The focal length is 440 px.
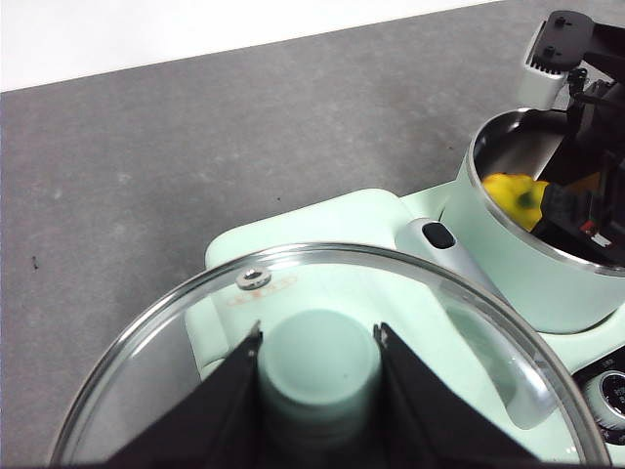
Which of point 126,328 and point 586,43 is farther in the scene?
point 586,43

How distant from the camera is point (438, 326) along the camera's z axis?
16.2 cm

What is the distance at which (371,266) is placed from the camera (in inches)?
7.16

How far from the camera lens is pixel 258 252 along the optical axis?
0.594 feet

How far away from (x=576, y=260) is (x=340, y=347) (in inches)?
8.86

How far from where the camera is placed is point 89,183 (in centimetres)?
46.5

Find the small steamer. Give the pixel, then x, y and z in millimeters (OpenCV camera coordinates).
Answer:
[507,264], at (127, 20, 302)

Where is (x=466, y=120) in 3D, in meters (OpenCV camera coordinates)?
(0.190, -0.149, 0.579)

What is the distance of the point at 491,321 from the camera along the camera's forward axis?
15.8 cm

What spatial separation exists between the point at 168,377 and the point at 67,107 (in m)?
0.498

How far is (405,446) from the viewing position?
0.260ft

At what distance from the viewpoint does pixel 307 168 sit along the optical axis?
1.647 ft

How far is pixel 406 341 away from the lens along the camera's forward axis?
163 millimetres

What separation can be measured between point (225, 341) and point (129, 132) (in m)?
0.433

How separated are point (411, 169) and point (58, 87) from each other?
1.473 feet

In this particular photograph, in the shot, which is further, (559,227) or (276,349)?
(559,227)

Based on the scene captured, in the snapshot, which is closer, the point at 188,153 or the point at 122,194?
the point at 122,194

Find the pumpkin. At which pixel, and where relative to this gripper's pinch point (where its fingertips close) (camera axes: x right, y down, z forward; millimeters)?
(515, 198), offset (150, -55, 209)

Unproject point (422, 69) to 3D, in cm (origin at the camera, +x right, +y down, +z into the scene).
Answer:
(14.8, -23.9, 64.3)
